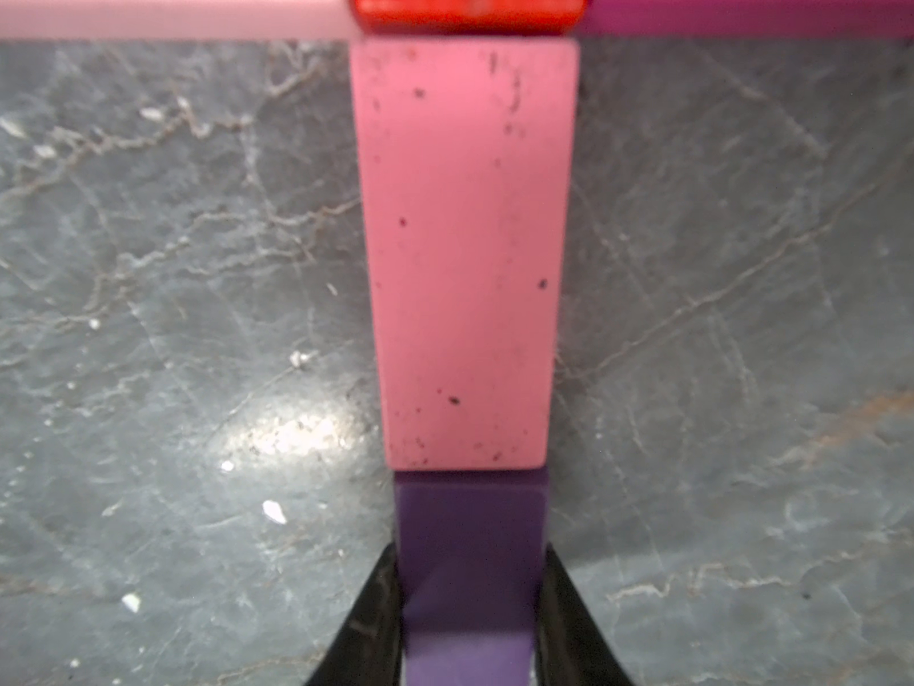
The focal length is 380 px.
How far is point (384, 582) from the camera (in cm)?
7.9
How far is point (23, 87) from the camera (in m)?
0.060
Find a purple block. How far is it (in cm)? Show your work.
Pixel: (472, 518)
Edge pixels: (401, 581), (541, 576)
Size in the image = √((541 − 401)² + (581 − 576)²) = 140 px
Actual size ≈ 2.8 cm
Depth = focal length × actual size ÷ size in the image = 380 × 2.8 ÷ 140 = 7.6 cm
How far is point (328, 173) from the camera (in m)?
0.065
